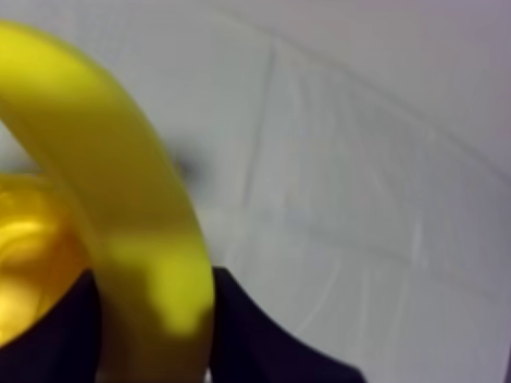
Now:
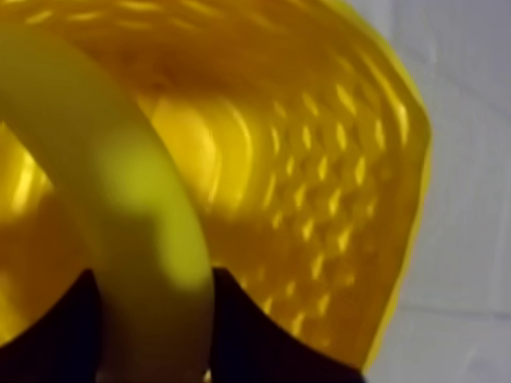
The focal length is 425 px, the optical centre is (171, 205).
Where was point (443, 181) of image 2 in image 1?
[286, 304]
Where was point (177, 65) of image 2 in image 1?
[70, 231]
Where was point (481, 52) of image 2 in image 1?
[334, 198]
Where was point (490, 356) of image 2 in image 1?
out of view
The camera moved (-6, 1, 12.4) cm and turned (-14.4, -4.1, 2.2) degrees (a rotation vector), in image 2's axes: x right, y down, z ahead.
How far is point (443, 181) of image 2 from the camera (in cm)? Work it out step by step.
In image 1: (286, 304)
Lens distortion: too large to triangulate
Estimated depth ≈ 26.5 cm
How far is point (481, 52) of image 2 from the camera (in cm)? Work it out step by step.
In image 1: (334, 198)
Lens distortion: too large to triangulate
Estimated depth ≈ 26.4 cm
